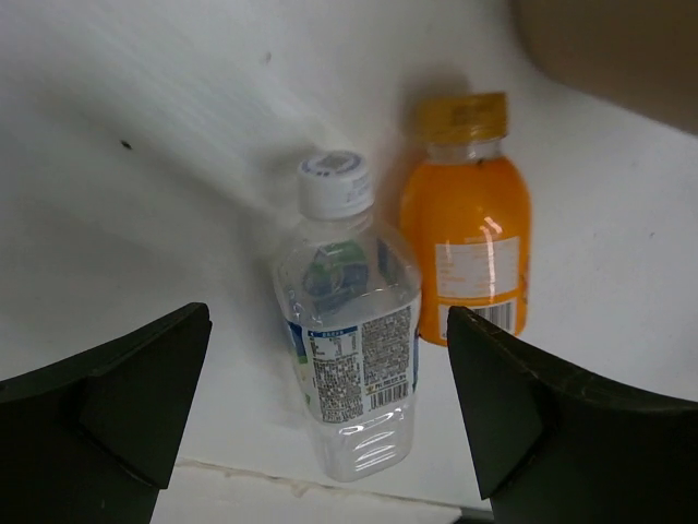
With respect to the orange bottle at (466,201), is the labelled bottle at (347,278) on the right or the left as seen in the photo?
left
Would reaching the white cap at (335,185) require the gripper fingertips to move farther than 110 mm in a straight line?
no
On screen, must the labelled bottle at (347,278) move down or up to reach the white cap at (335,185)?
up
